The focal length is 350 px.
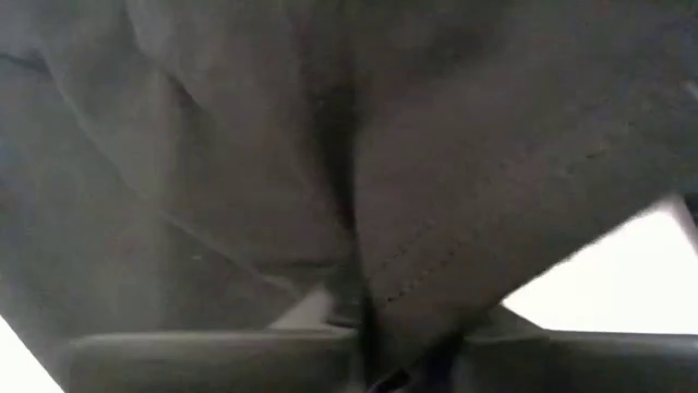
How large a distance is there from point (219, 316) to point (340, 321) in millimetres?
71

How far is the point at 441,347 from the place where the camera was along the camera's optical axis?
0.238 feet

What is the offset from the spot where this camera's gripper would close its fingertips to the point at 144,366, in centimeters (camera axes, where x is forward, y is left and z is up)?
(-7.4, 3.1, 0.2)

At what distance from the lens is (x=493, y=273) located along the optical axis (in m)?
0.072

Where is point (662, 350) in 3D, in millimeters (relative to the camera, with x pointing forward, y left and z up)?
(36, -32, -16)

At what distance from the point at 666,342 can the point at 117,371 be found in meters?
0.057

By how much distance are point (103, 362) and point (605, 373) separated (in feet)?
0.183

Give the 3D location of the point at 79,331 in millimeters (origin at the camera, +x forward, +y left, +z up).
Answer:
(137, 107, -52)

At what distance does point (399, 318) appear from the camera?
0.077 metres

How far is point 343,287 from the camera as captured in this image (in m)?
0.087

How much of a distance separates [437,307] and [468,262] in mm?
11

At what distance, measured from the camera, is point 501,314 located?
0.068 metres

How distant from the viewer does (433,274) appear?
7.6 cm

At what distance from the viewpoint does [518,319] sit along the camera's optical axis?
6.5cm

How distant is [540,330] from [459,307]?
16 millimetres

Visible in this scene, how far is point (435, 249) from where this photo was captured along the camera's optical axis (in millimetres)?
78

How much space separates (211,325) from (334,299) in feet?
0.221

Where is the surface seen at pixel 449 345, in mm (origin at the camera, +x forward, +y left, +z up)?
(72, -20, -30)

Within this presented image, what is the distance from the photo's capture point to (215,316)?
125mm
